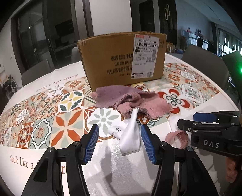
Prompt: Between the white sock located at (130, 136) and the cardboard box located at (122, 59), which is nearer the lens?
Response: The white sock.

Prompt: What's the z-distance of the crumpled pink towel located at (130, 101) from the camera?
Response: Approx. 18 cm.

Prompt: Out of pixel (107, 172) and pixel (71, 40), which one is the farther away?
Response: Pixel (71, 40).

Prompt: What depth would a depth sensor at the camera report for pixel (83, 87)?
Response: Approx. 29 cm.

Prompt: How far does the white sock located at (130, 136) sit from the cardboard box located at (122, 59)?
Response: Approx. 17 cm.

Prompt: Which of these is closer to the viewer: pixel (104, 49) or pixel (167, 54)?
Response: Pixel (104, 49).

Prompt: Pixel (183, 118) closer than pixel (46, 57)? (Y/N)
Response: Y.

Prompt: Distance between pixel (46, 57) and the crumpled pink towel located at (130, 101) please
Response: Approx. 175 cm.

